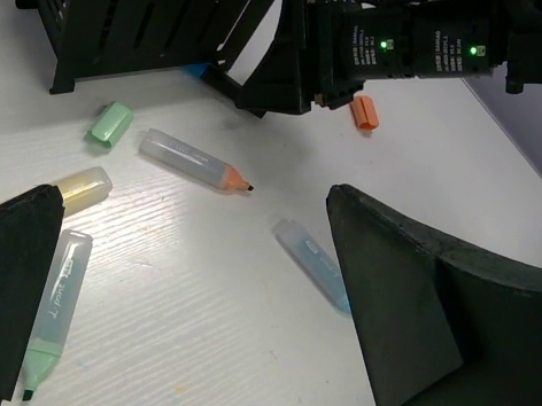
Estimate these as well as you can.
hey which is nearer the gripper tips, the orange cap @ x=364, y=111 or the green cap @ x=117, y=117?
the green cap
